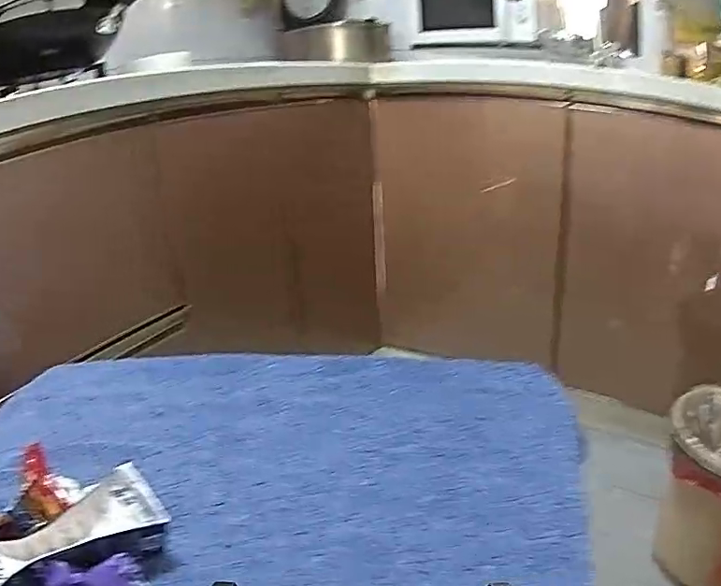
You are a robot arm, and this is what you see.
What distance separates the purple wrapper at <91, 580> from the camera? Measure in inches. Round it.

11

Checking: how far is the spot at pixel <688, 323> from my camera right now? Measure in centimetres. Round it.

103

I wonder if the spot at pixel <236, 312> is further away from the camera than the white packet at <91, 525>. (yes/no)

yes

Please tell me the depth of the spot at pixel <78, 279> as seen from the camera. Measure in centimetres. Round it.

72

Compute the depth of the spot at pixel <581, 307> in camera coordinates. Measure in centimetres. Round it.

115

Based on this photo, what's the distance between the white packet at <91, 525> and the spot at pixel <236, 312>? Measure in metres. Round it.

0.71

